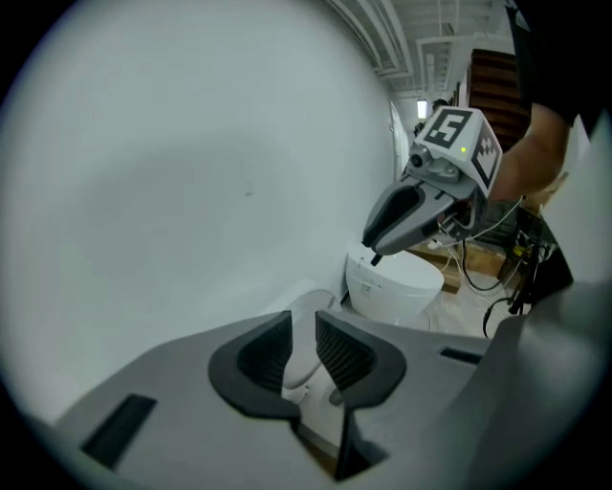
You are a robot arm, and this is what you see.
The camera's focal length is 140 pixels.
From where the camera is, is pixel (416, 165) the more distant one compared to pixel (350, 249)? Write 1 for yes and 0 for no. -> 0
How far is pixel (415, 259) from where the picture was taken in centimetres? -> 90.7 cm.
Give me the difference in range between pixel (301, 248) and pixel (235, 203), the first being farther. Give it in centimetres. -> 25.7 cm.
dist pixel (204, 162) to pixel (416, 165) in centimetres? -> 44.7 cm.
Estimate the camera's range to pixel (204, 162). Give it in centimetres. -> 29.9 cm.
